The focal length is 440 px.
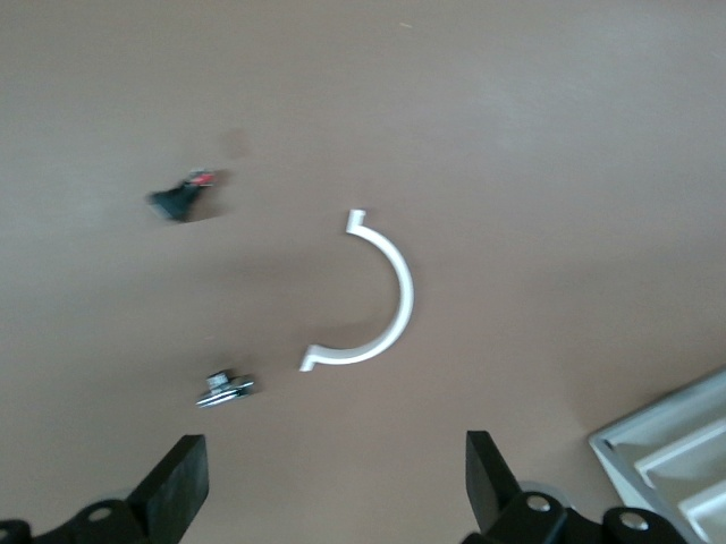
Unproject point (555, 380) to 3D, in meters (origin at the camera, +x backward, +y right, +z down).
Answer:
(-0.529, 0.228, 0.125)

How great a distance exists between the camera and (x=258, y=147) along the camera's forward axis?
0.470 m

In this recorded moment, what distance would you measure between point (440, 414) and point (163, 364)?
339mm

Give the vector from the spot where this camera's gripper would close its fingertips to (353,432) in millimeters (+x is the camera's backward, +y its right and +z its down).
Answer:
(-378, -6, 130)

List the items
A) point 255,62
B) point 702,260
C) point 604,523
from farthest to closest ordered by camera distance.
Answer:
point 702,260
point 255,62
point 604,523

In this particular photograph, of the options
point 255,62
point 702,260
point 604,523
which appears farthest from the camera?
point 702,260

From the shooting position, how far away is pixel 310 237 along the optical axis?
1.611 ft

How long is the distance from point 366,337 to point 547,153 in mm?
286

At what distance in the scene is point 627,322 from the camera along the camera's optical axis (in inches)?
20.23

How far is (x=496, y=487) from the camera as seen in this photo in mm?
114

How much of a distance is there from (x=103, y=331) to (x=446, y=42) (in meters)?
0.501

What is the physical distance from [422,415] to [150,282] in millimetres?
358

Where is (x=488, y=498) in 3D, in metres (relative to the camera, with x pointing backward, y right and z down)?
(-0.120, 0.034, 0.061)

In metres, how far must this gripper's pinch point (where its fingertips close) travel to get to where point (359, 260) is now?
0.342

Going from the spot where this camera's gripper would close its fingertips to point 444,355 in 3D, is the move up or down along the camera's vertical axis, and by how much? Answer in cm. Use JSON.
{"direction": "down", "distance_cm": 3.1}

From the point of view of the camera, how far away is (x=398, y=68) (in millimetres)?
455

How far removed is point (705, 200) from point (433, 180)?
0.303 m

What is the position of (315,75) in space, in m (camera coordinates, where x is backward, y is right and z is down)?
(-0.456, -0.053, -0.210)

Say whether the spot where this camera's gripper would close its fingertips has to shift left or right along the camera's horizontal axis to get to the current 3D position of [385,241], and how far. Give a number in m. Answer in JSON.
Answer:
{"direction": "right", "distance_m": 0.031}

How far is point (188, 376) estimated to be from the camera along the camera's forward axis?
0.525 m

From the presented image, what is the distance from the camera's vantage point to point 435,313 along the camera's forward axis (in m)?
0.511

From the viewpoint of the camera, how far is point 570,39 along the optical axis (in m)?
0.451

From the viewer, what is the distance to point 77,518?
10.4 centimetres

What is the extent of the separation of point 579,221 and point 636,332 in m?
0.155

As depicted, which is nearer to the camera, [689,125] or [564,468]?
[689,125]

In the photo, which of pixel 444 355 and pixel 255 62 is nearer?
pixel 255 62
